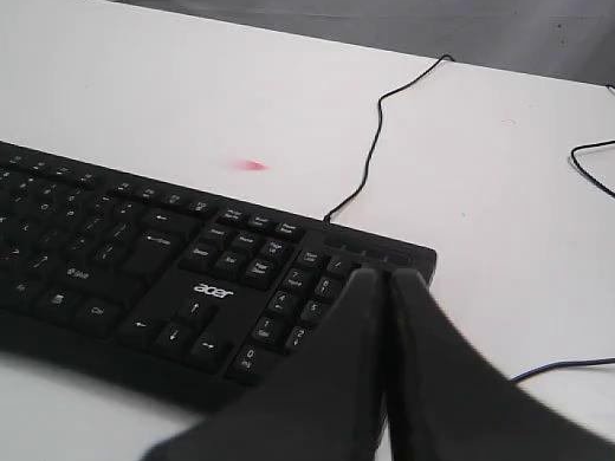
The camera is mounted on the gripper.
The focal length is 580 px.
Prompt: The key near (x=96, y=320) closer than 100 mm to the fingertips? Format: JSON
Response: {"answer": false}

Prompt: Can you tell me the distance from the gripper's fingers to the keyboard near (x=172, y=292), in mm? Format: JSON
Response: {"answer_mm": 228}

